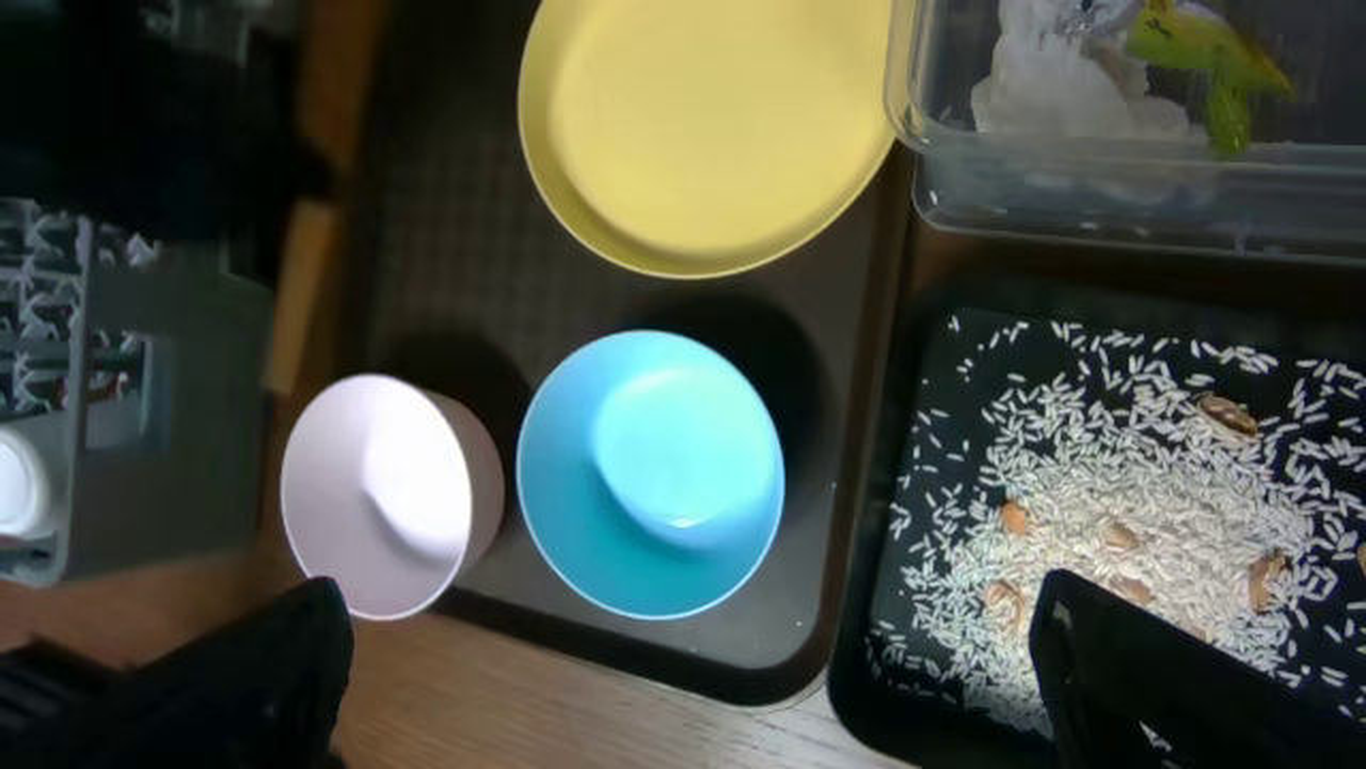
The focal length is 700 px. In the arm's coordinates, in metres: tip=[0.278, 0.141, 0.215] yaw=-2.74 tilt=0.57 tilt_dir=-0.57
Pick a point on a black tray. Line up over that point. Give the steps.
Black tray: at (481, 291)
Going straight down, the gripper lands at: (851, 480)
Offset right in the picture ~ -0.192 m
Offset up in the picture ~ 0.091 m
Picture right, in the arm's axes = (cos(yaw), sin(yaw)) = (cos(-2.74), sin(-2.74)) = (-0.920, -0.391)
Picture up, in the arm's axes = (-sin(yaw), cos(yaw)) = (0.391, -0.920)
Move = offset right * picture right + offset up * picture up = -0.192 * (-0.920, -0.391) + 0.091 * (0.391, -0.920) = (0.212, -0.009) m
Goal = tip + move = (0.278, 0.141) + (0.212, -0.009) = (0.490, 0.132) m
Distance to move = sqrt(0.212**2 + (-0.009)**2) = 0.212 m
Lined up already (within 0.02 m)? 0.212 >= 0.02, so no
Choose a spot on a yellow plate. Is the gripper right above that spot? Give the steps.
Yellow plate: at (709, 135)
Going straight down, the gripper lands at: (851, 480)
Offset right in the picture ~ -0.064 m
Offset up in the picture ~ 0.158 m
Picture right, in the arm's axes = (cos(yaw), sin(yaw)) = (cos(-2.74), sin(-2.74)) = (-0.920, -0.391)
Picture up, in the arm's axes = (-sin(yaw), cos(yaw)) = (0.391, -0.920)
Move = offset right * picture right + offset up * picture up = -0.064 * (-0.920, -0.391) + 0.158 * (0.391, -0.920) = (0.121, -0.120) m
Goal = tip + move = (0.278, 0.141) + (0.121, -0.120) = (0.399, 0.021) m
Distance to move = sqrt(0.121**2 + (-0.120)**2) = 0.170 m
Lined up (within 0.02 m)? 0.170 >= 0.02, so no
